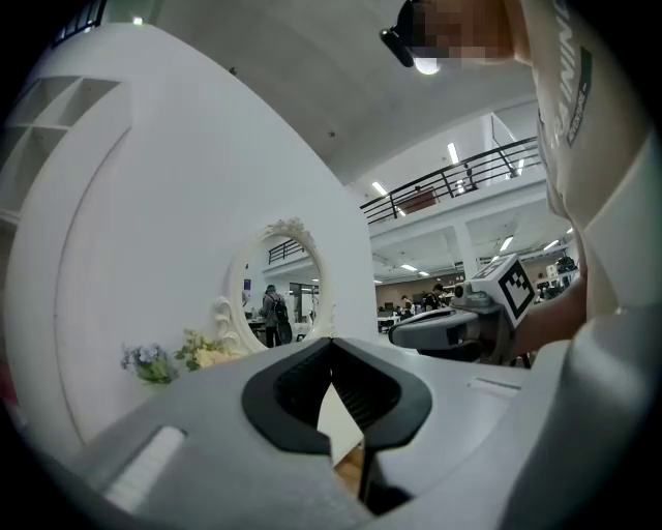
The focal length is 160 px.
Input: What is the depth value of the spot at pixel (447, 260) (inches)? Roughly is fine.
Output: Estimated at 188 in.
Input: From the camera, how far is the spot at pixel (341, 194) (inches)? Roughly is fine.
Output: Close to 55 in.
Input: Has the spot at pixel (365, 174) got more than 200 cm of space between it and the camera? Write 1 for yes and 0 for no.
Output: 1
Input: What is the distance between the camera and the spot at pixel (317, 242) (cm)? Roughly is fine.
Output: 96 cm from the camera.
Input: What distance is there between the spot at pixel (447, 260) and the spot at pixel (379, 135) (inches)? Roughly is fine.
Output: Around 181 in.
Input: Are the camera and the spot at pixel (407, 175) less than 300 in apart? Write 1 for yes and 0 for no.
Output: 1
